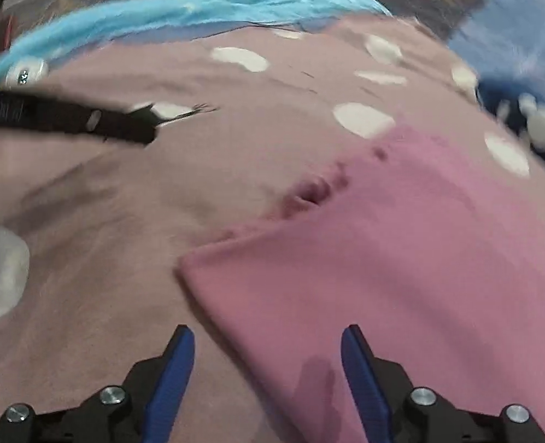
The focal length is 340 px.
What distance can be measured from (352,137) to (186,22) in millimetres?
332

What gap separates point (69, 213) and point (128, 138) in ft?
0.19

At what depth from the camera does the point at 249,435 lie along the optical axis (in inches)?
4.15

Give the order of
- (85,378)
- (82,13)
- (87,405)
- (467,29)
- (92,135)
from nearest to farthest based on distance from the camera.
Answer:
(87,405) → (85,378) → (92,135) → (82,13) → (467,29)

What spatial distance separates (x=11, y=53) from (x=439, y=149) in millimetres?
496

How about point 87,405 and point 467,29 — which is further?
point 467,29

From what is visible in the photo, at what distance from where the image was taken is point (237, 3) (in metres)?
0.51

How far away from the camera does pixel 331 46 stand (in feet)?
1.62

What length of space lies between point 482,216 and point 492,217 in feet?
0.04

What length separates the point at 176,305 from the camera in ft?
0.46

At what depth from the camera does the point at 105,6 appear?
1.257ft

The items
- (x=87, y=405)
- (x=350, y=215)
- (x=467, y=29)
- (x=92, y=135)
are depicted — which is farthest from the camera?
(x=467, y=29)

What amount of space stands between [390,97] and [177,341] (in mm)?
346

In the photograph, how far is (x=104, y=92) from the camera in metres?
0.27

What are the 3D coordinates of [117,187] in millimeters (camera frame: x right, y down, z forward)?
(-93, -22, 186)

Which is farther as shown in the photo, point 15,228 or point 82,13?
point 82,13

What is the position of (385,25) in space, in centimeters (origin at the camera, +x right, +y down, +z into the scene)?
(23.0, -40.5, 57.9)

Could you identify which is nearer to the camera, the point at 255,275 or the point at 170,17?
the point at 255,275

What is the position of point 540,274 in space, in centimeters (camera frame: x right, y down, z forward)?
(19.6, 3.4, 18.6)

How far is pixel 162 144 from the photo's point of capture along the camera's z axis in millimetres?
219

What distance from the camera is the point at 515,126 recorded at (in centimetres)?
39.9

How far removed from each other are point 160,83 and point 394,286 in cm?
27.8

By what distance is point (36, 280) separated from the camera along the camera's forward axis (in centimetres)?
13.6
